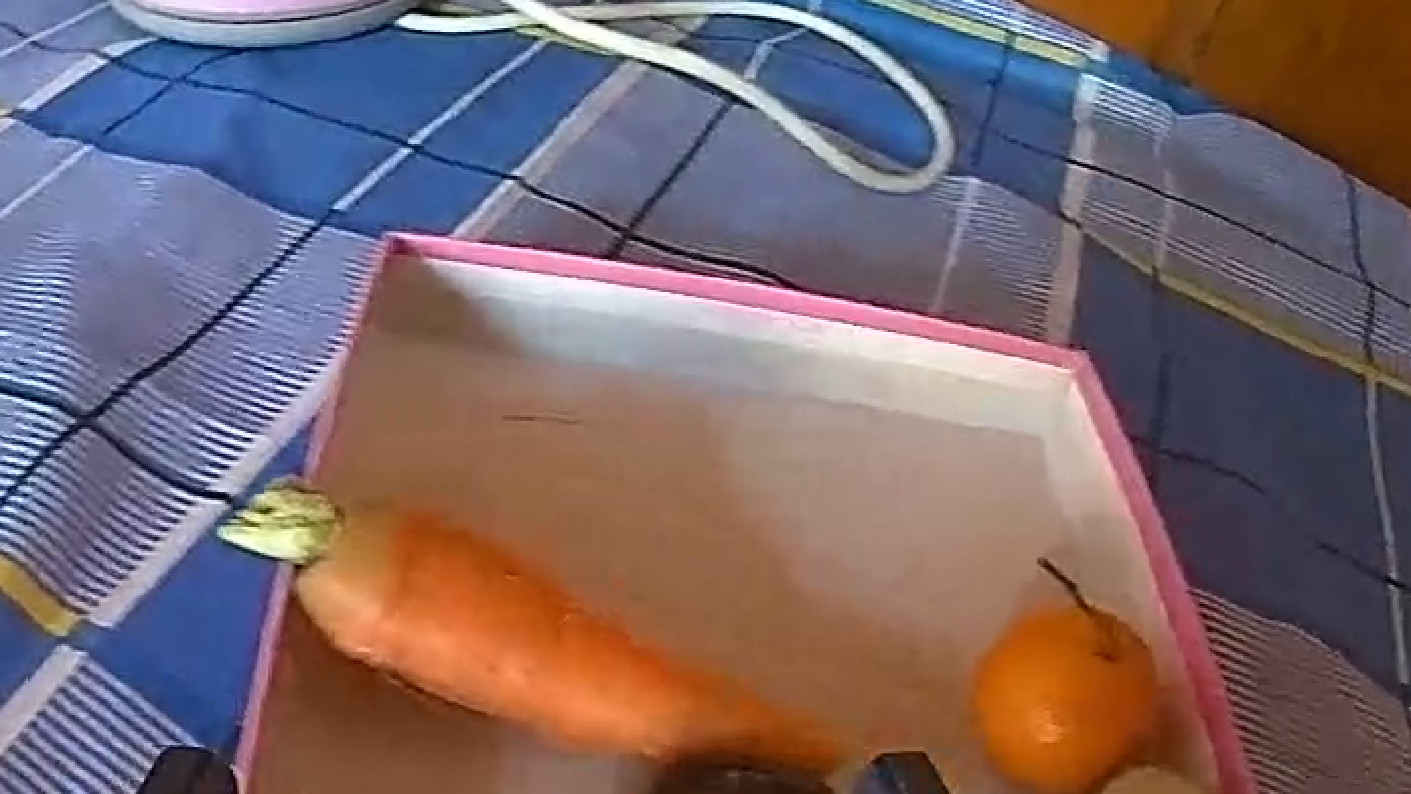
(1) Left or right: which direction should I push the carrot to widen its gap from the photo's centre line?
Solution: left
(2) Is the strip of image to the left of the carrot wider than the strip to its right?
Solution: no
